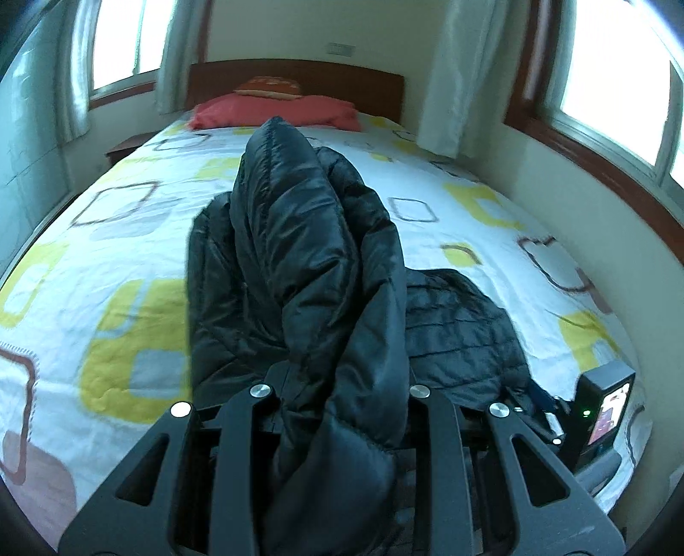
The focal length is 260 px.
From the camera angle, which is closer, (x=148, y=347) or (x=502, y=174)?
(x=148, y=347)

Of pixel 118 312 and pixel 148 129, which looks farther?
pixel 148 129

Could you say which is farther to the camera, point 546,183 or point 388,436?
point 546,183

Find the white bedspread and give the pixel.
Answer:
(106, 239)

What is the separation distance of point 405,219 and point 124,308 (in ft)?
1.709

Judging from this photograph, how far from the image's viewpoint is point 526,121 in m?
0.634

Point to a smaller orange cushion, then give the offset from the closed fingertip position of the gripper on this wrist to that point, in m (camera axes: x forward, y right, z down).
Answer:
[269, 85], offset (0.925, -0.369, -1.019)

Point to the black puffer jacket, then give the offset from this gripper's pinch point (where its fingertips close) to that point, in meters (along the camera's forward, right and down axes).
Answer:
[308, 257], offset (-0.025, -0.013, -0.043)

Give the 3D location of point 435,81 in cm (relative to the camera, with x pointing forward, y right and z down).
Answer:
(68.5, 32.3, -67.7)

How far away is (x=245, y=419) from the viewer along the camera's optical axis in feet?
0.208

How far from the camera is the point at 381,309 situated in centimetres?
9.1

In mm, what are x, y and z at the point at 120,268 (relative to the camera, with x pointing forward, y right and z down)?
(307, -349, -14)

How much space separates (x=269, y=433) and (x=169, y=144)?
1151 mm

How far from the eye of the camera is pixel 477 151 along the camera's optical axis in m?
0.901

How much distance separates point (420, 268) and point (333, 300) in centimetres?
33.9

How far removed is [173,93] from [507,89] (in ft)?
5.878

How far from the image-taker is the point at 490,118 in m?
0.779

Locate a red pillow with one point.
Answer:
(273, 112)

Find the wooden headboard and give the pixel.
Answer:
(342, 81)

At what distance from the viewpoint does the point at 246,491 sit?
0.129ft

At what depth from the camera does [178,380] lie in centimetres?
21.7

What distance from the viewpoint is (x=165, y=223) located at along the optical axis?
400 millimetres
